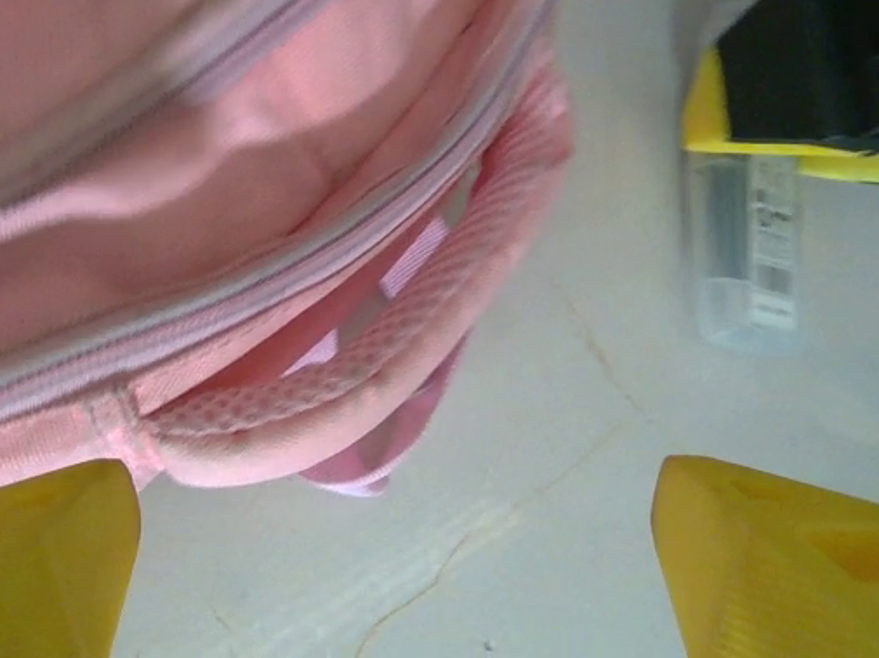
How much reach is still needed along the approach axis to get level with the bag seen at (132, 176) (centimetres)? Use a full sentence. In the gripper's forward direction, the gap from the tips to the bag measures 4.2 cm.
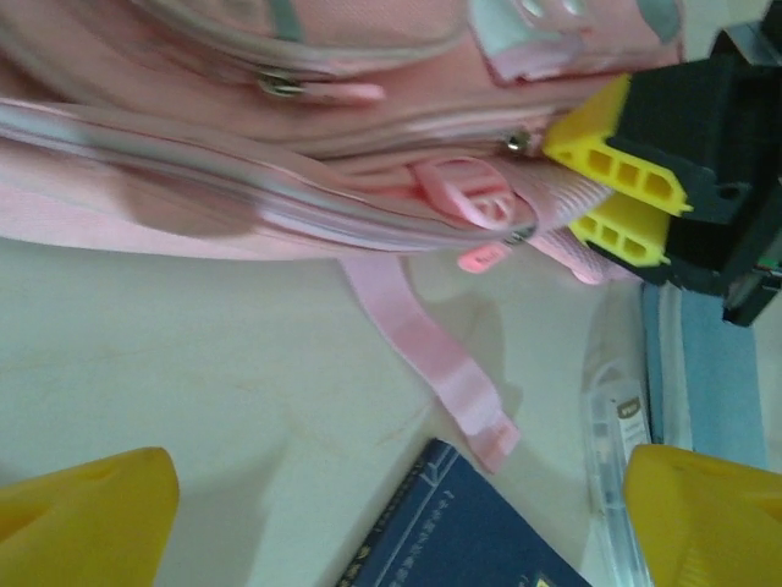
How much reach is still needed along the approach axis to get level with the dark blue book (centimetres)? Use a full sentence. In the gripper's forward direction, the gap from the tips to the dark blue book measures 7.1 cm.
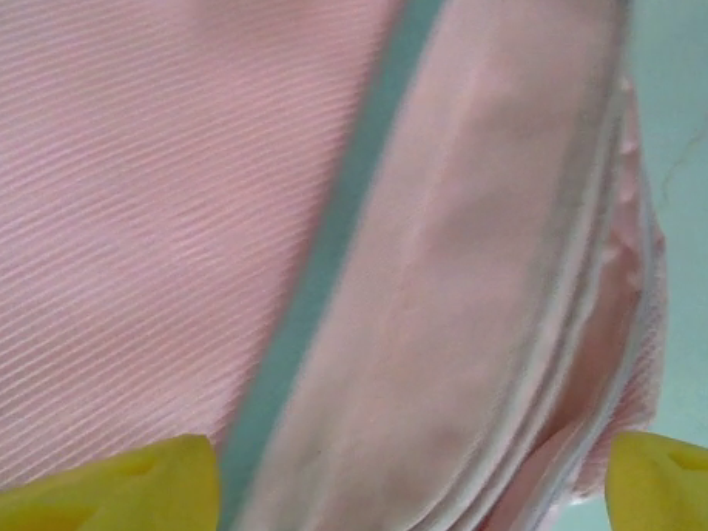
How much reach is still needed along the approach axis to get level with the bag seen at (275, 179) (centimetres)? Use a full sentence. In the gripper's forward direction, the gap from the tips to the bag measures 6.6 cm.
